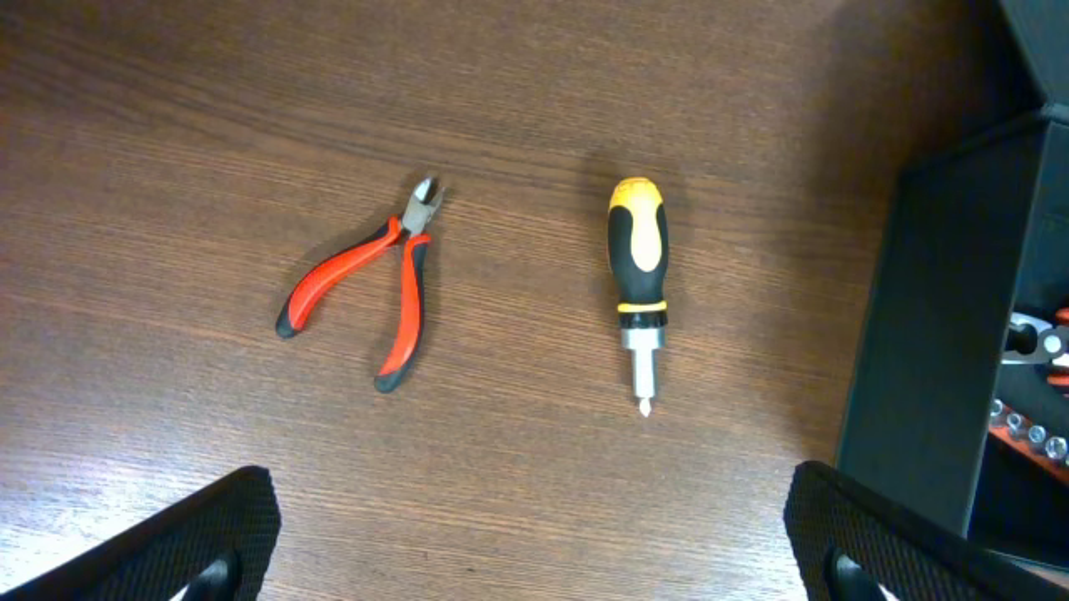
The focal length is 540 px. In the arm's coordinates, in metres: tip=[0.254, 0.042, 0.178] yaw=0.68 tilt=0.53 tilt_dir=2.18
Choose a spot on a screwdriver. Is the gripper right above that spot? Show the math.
Screwdriver: pixel (637, 206)
Where the gripper would land: (518, 392)
Gap right in the image ~ 0.056 m
Gap up in the image ~ 0.093 m
Image right, in the arm's axes = (cos(yaw), sin(yaw)) = (cos(0.68), sin(0.68)) = (0.778, 0.629)
Image up, in the arm's axes = (-sin(yaw), cos(yaw)) = (-0.629, 0.778)
Move = gap right * image right + gap up * image up = 0.056 * (0.778, 0.629) + 0.093 * (-0.629, 0.778) = (-0.015, 0.108) m
New position = tip + move = (0.254, 0.042) + (-0.015, 0.108) = (0.239, 0.150) m
Length of the move = sqrt((-0.015)**2 + 0.108**2) = 0.109 m
Lined up (within 0.02 m)? 0.109 >= 0.02, so no
